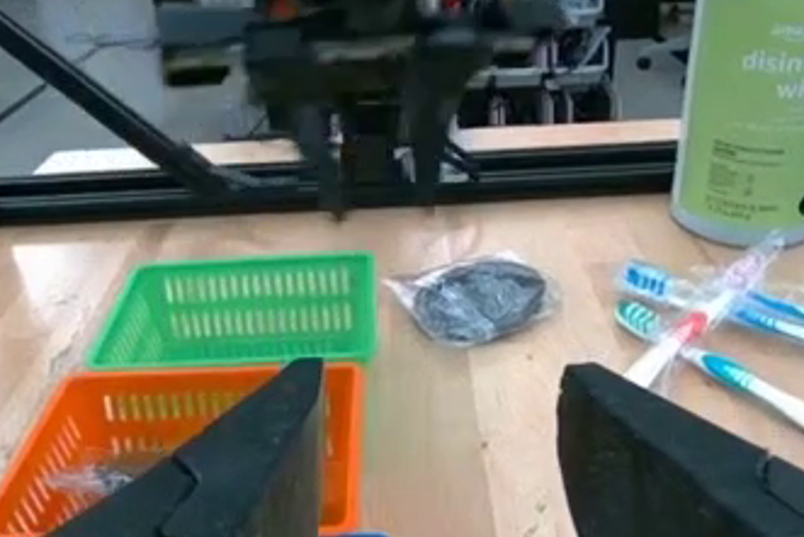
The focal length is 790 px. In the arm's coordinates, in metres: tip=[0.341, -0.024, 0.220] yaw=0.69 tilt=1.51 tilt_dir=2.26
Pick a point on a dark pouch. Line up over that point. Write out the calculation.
Dark pouch: pixel (477, 302)
Spot straight below the gripper: below the picture
Gap right in the picture ≈ 0.054 m
Gap up in the picture ≈ 0.369 m
Picture right, in the arm's axes = (cos(yaw), sin(yaw)) = (cos(0.69), sin(0.69)) = (0.771, 0.637)
Picture up, in the arm's axes = (-sin(yaw), cos(yaw)) = (-0.637, 0.771)
Move = gap right × picture right + gap up × picture up = 0.054 × (0.771, 0.637) + 0.369 × (-0.637, 0.771) = (-0.193, 0.319) m
Target = tip + move = (0.341, -0.024) + (-0.193, 0.319) = (0.148, 0.295) m
Length of the move = √((-0.193)² + 0.319²) = 0.373 m
Already lined up (within 0.02 m)? 0.373 ≥ 0.02, so no
